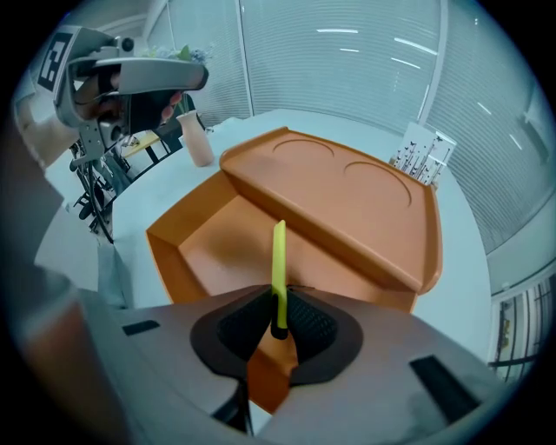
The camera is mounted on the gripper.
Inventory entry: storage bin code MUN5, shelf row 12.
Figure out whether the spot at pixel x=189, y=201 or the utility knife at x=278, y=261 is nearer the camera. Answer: The utility knife at x=278, y=261
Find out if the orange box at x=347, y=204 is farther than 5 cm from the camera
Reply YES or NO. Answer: YES
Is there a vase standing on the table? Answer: Yes, a vase stands on the table.
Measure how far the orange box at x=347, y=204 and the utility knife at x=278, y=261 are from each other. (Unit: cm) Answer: Around 8.1 cm
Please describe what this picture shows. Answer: A gripper holds a slender yellow-green object above an open orange box on a pale round table, with a vase and a second gripper device visible nearby.
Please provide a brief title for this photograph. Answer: Gripper above an open container
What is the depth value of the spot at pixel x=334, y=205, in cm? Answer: Around 11.0 cm
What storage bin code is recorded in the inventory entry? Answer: The recorded storage bin code is MUN5.
